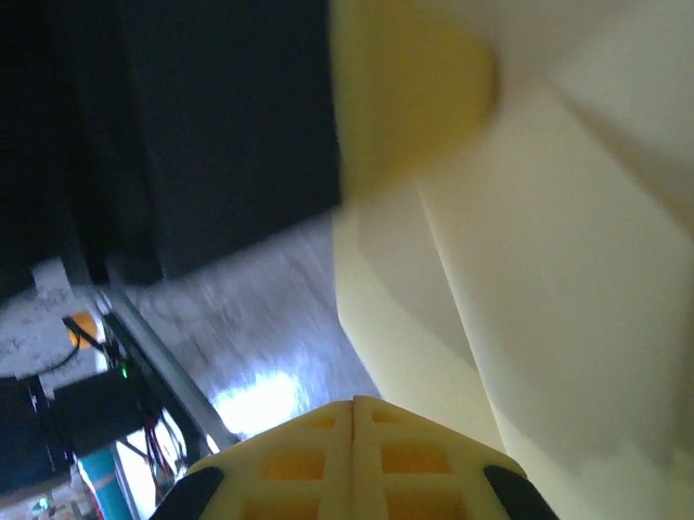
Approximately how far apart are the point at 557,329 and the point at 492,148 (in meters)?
0.04

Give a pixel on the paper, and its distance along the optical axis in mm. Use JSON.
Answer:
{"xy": [542, 272], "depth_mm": 86}

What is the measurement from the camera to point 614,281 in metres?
0.08

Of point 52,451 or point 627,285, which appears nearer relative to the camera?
point 627,285

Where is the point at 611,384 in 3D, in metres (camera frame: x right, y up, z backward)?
(0.051, -0.024, -0.081)

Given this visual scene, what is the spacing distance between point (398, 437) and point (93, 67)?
0.08 m

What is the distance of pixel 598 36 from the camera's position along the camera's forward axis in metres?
0.07

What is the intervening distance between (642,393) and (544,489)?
0.04 m

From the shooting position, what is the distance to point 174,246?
70 mm

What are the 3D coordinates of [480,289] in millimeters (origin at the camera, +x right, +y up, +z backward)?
(31, -7, -98)

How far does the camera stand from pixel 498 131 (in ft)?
0.28

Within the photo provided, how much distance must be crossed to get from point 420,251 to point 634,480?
0.07 meters

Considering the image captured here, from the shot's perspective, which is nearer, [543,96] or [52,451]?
[543,96]

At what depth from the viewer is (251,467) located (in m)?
0.06

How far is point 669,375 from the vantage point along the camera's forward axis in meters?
0.07

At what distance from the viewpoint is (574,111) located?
74 millimetres

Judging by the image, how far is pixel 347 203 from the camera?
0.07m
